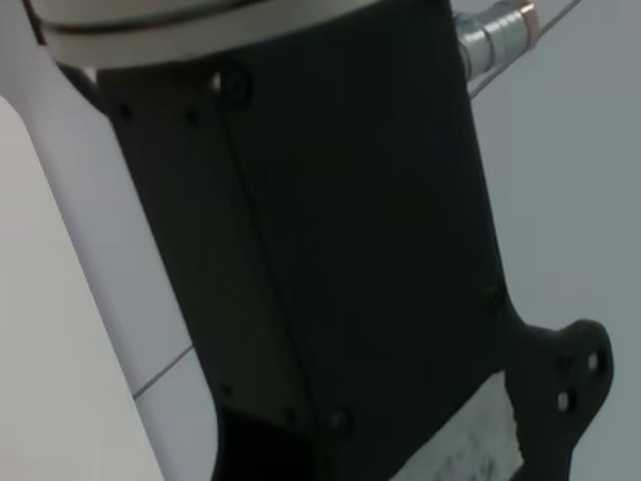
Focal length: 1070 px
Input: depth from camera for the point at (578,220)
(in cm) Answer in JSON.
Output: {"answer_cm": 41.9}
Input: Work out whether the point at (59,2) or the point at (530,365) is the more distant one. Answer in JSON.
Output: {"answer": "point at (530,365)"}
Input: Is the point at (112,379) more distant from the camera than 20 centimetres? Answer in JSON.
Output: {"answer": true}
